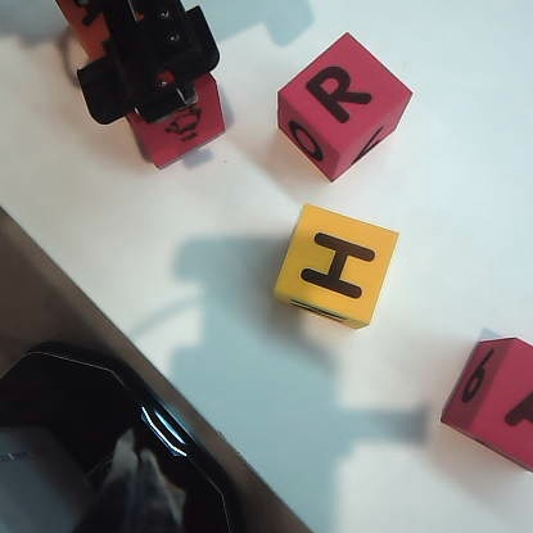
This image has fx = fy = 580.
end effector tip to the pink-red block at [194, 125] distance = 26.8 cm
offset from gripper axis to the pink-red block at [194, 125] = right: 0.5 cm and down: 3.7 cm
